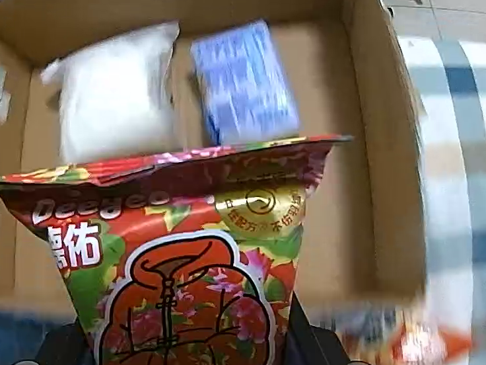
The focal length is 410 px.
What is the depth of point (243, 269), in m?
0.09
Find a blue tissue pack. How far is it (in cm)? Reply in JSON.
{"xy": [246, 96], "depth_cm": 27.7}
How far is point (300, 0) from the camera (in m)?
0.33
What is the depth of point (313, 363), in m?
0.08
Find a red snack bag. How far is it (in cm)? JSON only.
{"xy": [177, 254], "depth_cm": 9.2}
